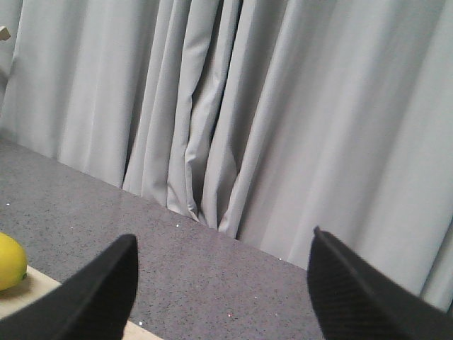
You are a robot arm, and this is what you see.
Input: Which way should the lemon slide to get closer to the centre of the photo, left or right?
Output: Right.
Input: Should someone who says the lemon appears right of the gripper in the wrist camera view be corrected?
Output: Yes.
